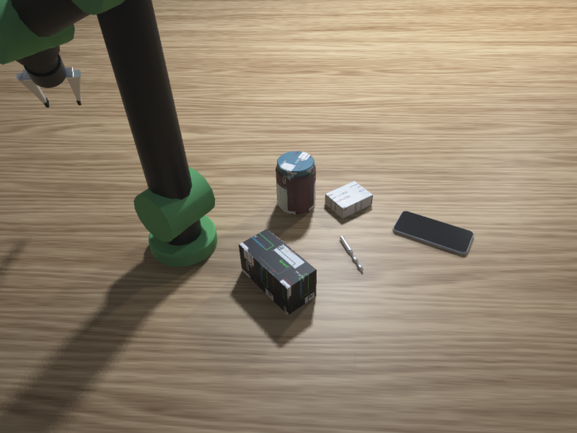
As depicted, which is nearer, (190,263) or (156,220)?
(156,220)

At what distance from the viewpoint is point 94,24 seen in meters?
2.111

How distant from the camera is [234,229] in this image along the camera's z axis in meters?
1.021

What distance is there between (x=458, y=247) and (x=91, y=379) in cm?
73.4

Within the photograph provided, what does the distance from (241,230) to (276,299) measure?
0.738ft

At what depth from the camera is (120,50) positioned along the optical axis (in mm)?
681

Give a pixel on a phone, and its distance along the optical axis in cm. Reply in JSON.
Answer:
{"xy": [433, 232], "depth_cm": 98.8}

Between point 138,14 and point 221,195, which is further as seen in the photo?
point 221,195

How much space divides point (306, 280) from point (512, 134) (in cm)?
84.3

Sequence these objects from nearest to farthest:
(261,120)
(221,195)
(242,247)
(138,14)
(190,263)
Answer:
1. (138,14)
2. (242,247)
3. (190,263)
4. (221,195)
5. (261,120)

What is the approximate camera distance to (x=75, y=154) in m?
1.271

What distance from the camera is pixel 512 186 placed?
111.7 centimetres

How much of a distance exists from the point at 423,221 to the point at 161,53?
2.094ft

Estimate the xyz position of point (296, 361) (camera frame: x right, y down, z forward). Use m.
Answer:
(0.013, 0.243, 0.769)

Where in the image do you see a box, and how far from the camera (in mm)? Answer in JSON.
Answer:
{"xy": [348, 199], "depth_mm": 1046}

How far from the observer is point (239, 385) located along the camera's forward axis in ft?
2.425

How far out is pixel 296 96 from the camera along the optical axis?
1.510 meters

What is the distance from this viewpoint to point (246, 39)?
6.295 feet

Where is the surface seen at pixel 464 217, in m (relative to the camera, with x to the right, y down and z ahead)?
(0.398, 0.002, 1.035)
